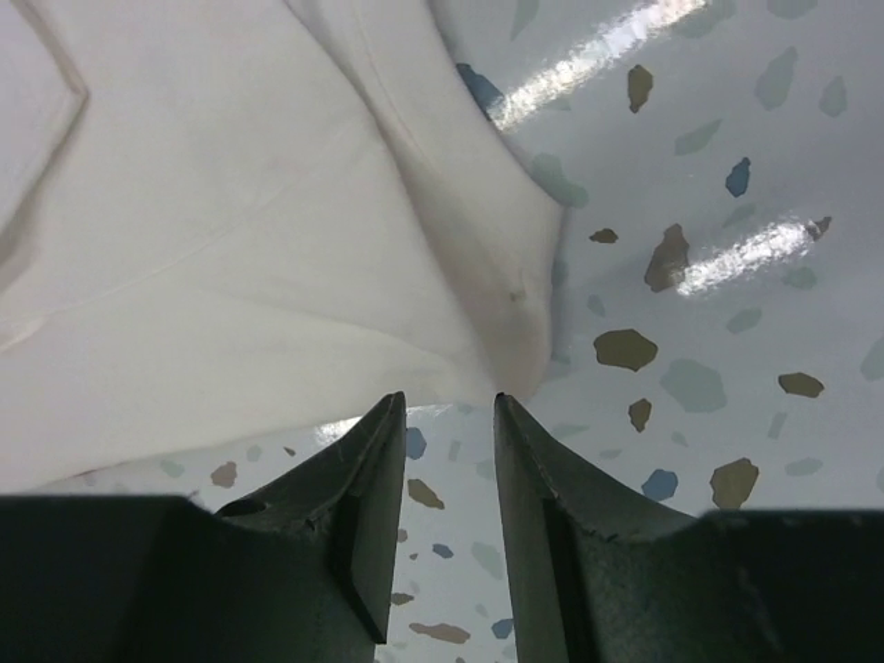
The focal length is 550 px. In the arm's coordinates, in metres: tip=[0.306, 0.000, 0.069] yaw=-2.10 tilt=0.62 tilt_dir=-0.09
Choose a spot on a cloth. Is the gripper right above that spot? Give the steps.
Cloth: at (225, 263)
Spot straight below the gripper: (495, 339)
Offset right in the picture ≈ -0.114 m
Offset up in the picture ≈ 0.023 m
Picture right, in the arm's axes = (cos(yaw), sin(yaw)) = (cos(-2.10), sin(-2.10)) = (-0.505, -0.863)
Picture up, in the arm's axes = (-sin(yaw), cos(yaw)) = (0.863, -0.505)
Move = offset right × picture right + offset up × picture up = -0.114 × (-0.505, -0.863) + 0.023 × (0.863, -0.505) = (0.077, 0.087) m
New position = tip + move = (0.306, 0.000) + (0.077, 0.087) = (0.383, 0.087) m
Length of the move = √(0.077² + 0.087²) = 0.116 m
Lined up (within 0.02 m)? 0.116 ≥ 0.02, so no
